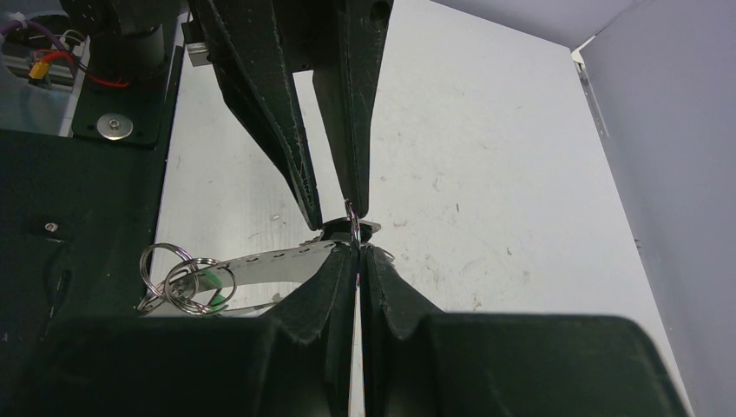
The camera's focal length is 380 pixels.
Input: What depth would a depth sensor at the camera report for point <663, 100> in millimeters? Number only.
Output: 649
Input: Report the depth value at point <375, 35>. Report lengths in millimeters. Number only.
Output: 131
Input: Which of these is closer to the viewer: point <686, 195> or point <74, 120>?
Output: point <74, 120>
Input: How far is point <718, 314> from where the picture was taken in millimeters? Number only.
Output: 554
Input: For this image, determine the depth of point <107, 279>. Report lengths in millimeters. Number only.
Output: 314
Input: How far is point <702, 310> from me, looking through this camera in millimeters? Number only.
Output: 571
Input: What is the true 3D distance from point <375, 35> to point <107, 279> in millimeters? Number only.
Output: 311
